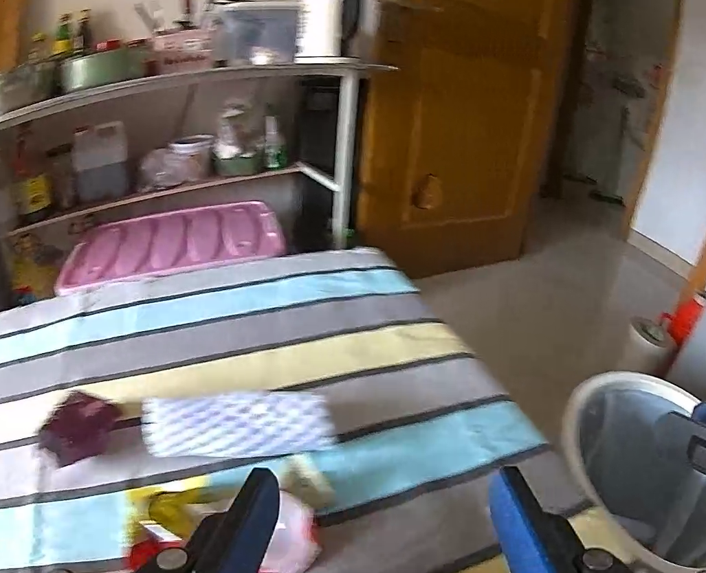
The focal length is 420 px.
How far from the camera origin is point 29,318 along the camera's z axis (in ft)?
1.124

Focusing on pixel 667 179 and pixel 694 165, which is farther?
pixel 667 179

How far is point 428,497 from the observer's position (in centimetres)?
21.1

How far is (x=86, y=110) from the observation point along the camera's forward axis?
96.9 cm

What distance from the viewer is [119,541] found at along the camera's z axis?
171 millimetres

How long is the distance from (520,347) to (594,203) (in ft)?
7.748

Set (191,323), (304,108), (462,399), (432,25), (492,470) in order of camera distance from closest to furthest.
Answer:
(492,470) < (462,399) < (191,323) < (432,25) < (304,108)

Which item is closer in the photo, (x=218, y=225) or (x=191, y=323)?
(x=191, y=323)

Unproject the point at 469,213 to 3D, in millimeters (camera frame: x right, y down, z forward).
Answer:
(410, -271, 1465)

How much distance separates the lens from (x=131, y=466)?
215mm

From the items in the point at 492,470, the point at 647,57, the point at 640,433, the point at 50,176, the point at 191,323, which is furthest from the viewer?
the point at 647,57

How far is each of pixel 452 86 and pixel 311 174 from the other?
0.508m

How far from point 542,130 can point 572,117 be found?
63.14 inches

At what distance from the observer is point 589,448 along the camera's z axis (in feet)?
1.263

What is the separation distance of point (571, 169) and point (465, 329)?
234.8 cm

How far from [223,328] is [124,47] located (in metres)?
0.800

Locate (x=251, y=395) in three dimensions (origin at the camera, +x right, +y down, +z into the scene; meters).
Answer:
(-0.059, 0.060, 0.231)

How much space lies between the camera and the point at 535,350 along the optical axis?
118.6 centimetres

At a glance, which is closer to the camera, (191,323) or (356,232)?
(191,323)

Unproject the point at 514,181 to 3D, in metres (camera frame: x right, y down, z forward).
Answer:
(0.596, -0.419, 1.492)

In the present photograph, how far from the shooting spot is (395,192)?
4.215ft

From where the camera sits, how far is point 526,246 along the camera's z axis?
1876 millimetres

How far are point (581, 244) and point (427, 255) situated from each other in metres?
1.140
